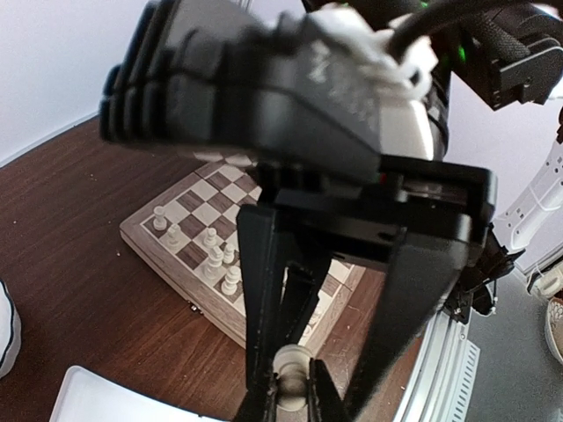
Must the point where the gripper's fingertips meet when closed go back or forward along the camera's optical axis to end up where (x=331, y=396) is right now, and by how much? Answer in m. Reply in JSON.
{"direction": "back", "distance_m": 0.024}

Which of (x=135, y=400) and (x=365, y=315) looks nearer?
(x=135, y=400)

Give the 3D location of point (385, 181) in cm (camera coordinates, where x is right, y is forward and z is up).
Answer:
(3.4, 9.9, 1.3)

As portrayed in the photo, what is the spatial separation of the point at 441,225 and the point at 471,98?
1.949 ft

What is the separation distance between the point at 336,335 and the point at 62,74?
616 mm

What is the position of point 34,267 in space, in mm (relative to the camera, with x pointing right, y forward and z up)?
(-323, 277, -61)

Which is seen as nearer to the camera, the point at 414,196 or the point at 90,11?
the point at 414,196

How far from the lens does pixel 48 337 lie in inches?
9.47

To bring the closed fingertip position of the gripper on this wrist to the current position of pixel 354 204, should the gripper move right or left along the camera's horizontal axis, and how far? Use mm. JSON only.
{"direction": "right", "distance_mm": 21}

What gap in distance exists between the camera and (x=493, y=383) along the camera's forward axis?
37.9cm

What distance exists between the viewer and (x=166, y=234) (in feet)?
1.15

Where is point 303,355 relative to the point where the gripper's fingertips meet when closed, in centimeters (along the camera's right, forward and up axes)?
(0.4, 0.7, 0.4)

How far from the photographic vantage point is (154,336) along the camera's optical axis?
0.29m

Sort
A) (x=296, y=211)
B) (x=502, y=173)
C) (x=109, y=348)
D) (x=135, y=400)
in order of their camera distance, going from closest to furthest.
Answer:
(x=296, y=211), (x=135, y=400), (x=109, y=348), (x=502, y=173)

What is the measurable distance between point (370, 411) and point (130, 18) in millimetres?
749

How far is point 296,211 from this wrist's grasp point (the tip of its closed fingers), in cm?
5.9

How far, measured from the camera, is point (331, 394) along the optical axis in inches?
2.75

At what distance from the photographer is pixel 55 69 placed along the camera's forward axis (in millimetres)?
354

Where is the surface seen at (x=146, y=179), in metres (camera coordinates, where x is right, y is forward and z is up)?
(-0.221, 0.421, 0.061)

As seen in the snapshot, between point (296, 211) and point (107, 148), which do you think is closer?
point (296, 211)

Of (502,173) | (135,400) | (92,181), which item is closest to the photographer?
(135,400)

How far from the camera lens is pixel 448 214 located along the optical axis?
0.08 metres

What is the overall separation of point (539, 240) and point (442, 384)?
484mm

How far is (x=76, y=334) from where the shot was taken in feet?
0.84

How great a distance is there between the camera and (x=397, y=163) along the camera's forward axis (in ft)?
0.32

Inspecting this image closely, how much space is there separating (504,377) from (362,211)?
55.8cm

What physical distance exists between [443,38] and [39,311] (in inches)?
17.84
